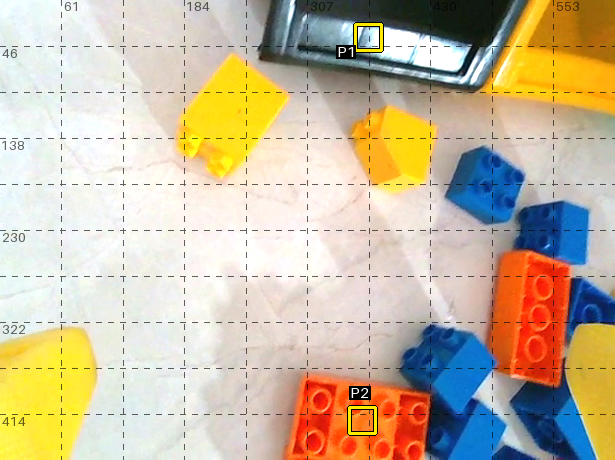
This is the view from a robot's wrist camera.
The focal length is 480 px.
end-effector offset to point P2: right by 2 centimetres, down by 11 centimetres and forward by 7 centimetres
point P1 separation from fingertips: 16 centimetres
